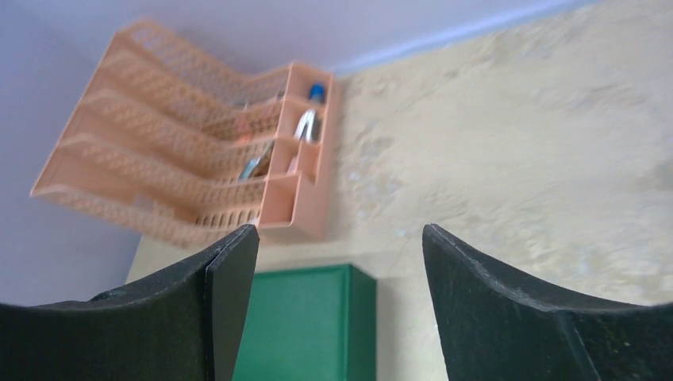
Q1. What depth would a depth sensor at the camera report for pixel [259, 364]? (Unit: millimeters)
A1. 415 mm

Q2. how far is pixel [331, 303] from pixel [429, 53] in real life
(Unit: millimeters)
A2. 474 mm

Q3. please estimate depth for pixel [331, 303]
(Unit: millimeters)
A3. 408 mm

Q4. Find the depth of pixel [598, 104]. (Unit: millimeters)
A4. 452 mm

Q5. Less than 700 mm from the camera: is that where pixel [633, 201] is? (yes/no)
A5. Yes

Q6. How far is pixel [429, 53] from me, looking through this camera? (Unit: millimeters)
A6. 623 mm

Q7. Compared with pixel [456, 48], is pixel [652, 82] closer to the camera? (yes/no)
A7. Yes

Q8. Next, the distance between pixel [652, 82] and pixel [456, 48]. (Unit: millimeters)
A8. 281 mm

